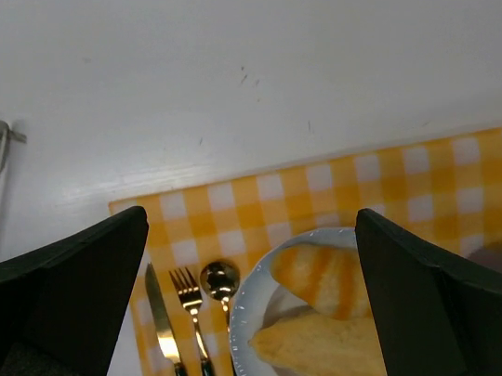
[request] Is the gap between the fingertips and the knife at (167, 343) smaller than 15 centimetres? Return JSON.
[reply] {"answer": false}
